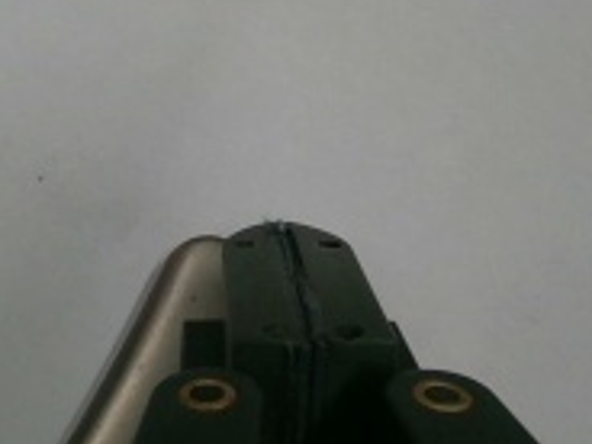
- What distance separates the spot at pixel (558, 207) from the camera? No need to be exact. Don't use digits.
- Fourteen centimetres
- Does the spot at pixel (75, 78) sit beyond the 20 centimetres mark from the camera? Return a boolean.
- False
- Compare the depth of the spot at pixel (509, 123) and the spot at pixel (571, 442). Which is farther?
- The spot at pixel (509, 123)
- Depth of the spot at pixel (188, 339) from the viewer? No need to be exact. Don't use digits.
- Nine centimetres
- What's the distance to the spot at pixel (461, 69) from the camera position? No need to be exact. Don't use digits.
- Fifteen centimetres
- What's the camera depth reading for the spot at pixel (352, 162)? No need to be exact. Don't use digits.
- Thirteen centimetres
